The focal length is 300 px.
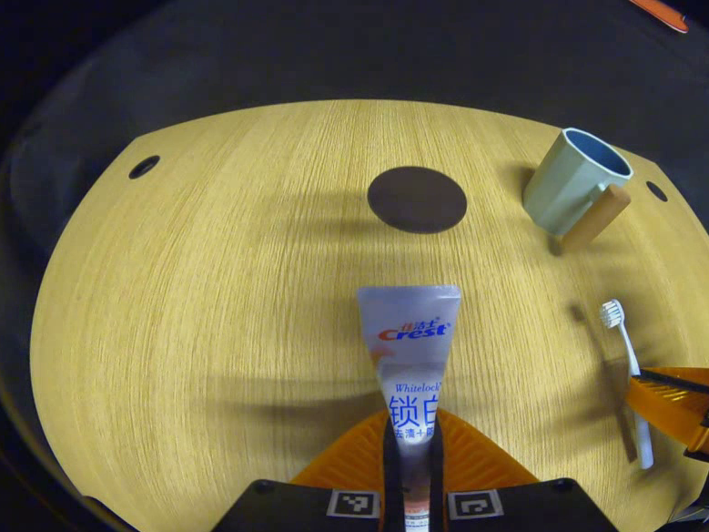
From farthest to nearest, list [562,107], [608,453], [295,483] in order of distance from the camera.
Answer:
[562,107] → [608,453] → [295,483]

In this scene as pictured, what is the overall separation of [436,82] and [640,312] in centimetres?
38.4

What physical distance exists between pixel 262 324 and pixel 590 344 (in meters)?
0.27

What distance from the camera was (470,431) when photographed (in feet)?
0.32

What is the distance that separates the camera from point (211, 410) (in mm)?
173

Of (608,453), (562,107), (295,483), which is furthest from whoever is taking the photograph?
(562,107)

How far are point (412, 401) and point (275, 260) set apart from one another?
0.17 meters

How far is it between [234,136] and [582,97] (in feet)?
1.53

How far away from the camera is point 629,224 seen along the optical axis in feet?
0.80

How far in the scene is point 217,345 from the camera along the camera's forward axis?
200mm

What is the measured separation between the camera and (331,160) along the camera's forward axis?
0.979ft

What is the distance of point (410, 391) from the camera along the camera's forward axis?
0.10 m

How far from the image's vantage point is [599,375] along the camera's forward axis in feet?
0.53

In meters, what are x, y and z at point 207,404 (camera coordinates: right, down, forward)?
(-0.117, 0.112, 0.175)

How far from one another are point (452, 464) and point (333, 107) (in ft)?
1.42

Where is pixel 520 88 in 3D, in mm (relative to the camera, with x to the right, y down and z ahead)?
(193, -269, 264)

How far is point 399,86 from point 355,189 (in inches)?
7.19

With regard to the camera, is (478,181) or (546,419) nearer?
(546,419)

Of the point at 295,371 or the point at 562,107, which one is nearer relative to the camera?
the point at 295,371

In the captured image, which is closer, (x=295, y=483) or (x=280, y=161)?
(x=295, y=483)

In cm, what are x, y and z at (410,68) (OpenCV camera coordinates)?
(4.9, -26.6, 26.5)

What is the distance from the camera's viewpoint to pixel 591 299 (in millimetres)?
199

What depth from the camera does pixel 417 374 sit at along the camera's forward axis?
105mm
